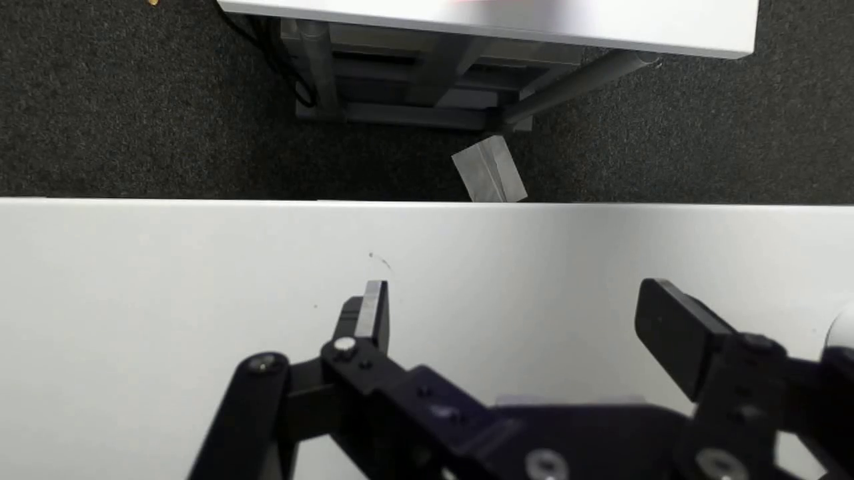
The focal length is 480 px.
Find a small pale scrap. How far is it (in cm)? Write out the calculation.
Position in the image: (484, 164)
Edge pixels: (465, 185), (515, 164)
Size in the image = √((515 − 465)² + (185 − 164)²) = 54 px
Physical size ≈ 14.6 cm
Depth = focal length × physical size ÷ size in the image = 480 × 14.6 ÷ 54 = 129.8 cm
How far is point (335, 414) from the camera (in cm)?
11.3
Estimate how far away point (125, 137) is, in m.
1.152
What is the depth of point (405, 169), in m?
1.273
